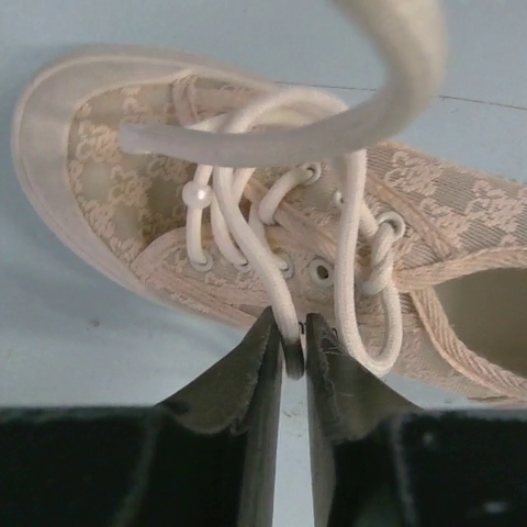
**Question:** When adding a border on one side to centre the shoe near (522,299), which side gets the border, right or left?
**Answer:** Right

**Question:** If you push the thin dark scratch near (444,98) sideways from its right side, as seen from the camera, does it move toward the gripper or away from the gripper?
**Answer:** Toward the gripper

